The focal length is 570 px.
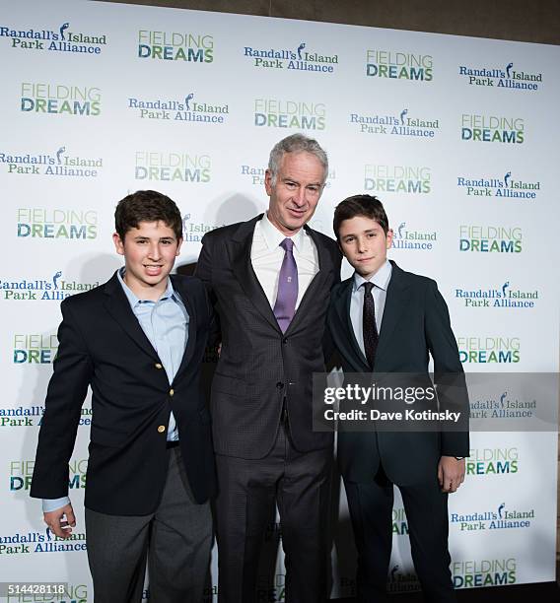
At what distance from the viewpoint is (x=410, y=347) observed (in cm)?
203

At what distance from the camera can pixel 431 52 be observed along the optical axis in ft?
9.29

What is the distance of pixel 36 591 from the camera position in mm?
2555

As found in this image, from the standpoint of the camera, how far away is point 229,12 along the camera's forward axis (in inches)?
108

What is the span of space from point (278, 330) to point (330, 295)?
301 millimetres

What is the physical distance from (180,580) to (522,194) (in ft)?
7.88

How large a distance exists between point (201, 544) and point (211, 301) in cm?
85

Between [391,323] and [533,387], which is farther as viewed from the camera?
[533,387]

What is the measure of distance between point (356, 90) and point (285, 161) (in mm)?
987

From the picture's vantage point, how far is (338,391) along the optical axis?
2.15 metres

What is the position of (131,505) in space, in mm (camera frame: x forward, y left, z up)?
(1736, 456, -628)

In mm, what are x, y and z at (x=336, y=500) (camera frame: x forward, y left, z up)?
(2719, -273, -955)

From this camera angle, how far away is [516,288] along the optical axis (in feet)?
9.53

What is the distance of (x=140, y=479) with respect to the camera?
5.73 feet

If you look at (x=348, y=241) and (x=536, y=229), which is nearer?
(x=348, y=241)

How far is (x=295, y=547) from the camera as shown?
80.4 inches

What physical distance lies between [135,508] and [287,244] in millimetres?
1035

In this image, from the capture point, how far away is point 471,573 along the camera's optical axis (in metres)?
2.85

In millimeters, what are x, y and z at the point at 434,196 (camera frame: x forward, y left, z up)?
(2820, -769, 524)

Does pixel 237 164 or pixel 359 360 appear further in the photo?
pixel 237 164

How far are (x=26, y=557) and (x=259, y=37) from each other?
260 cm
